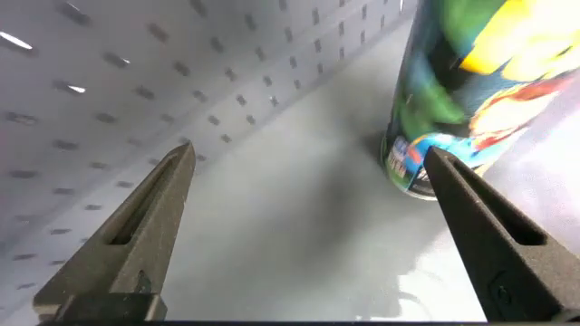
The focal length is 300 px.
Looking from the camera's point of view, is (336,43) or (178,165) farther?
(336,43)

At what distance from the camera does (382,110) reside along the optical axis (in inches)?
9.45

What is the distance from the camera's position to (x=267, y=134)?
253mm

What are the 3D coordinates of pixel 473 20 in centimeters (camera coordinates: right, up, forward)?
(5.5, 4.4, 8.8)

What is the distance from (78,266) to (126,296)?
0.017 m

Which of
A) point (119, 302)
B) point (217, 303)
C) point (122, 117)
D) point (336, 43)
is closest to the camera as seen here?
point (119, 302)

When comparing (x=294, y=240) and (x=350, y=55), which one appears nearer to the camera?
(x=294, y=240)

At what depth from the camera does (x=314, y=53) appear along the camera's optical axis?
23.5 cm

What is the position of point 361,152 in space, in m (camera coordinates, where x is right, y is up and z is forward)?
(0.056, 0.013, 0.229)

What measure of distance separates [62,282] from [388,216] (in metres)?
0.180

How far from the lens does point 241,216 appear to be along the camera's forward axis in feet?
0.729

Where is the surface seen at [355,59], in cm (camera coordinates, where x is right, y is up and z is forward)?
(6.0, 9.7, 26.4)

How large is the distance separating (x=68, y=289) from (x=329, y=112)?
214mm

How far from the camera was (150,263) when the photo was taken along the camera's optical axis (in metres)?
0.087

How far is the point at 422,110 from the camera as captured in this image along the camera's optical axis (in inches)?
5.18

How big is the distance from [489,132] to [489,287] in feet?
0.213

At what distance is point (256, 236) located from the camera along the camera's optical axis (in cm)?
21.3

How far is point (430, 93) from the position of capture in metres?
0.121

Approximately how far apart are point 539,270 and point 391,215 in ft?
0.435

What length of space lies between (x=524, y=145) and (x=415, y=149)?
0.096 meters

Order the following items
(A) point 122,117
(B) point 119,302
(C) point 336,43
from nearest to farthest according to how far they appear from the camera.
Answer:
(B) point 119,302 → (A) point 122,117 → (C) point 336,43

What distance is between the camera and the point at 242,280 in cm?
20.1

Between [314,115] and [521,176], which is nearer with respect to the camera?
[521,176]
